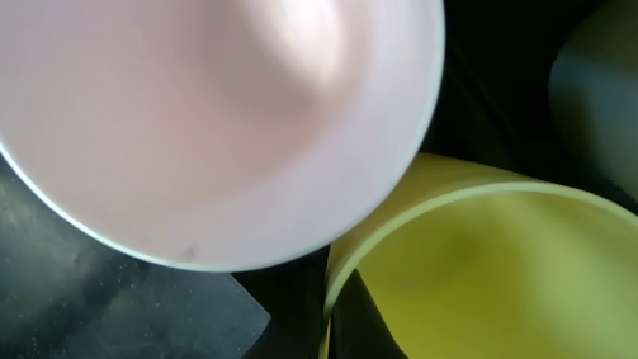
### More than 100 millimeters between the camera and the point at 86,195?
no

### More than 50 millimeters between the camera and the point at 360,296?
yes

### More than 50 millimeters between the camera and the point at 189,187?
yes

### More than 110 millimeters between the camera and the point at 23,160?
no

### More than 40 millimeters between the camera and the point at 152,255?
yes

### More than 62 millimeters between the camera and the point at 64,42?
yes

